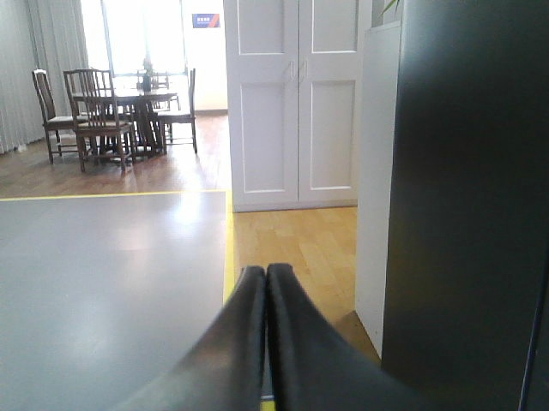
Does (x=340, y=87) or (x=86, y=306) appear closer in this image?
(x=86, y=306)

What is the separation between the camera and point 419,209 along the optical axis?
37.15 inches

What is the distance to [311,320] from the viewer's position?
0.286 feet

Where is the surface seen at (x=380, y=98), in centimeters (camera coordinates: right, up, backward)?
(36.9, 28.6, -133.5)

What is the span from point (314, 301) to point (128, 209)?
6.151 feet

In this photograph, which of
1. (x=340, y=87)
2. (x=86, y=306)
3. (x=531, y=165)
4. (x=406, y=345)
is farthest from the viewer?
(x=340, y=87)

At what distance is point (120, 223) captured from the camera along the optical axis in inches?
111.82

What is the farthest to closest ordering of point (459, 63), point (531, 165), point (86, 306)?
point (86, 306), point (459, 63), point (531, 165)

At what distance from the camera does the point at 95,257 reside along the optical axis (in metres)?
2.365

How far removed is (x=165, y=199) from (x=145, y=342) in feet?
5.816

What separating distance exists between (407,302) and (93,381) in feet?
3.450

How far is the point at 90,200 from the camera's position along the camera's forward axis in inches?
132.18

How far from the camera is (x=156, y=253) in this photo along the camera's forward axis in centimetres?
239.3

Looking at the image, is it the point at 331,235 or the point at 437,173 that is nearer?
the point at 437,173

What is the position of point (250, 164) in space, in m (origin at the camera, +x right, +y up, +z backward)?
(-0.079, 0.147, -2.636)

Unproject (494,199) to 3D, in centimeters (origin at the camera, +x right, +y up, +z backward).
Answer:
(36.2, -1.7, -66.6)

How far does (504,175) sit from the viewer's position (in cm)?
64.4

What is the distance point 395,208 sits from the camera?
3.572 ft

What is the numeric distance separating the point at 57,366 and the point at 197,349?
1688mm

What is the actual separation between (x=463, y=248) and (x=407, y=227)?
26.2cm

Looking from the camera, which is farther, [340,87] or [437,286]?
[340,87]

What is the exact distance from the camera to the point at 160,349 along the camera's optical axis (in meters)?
1.582

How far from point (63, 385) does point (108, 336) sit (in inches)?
10.77
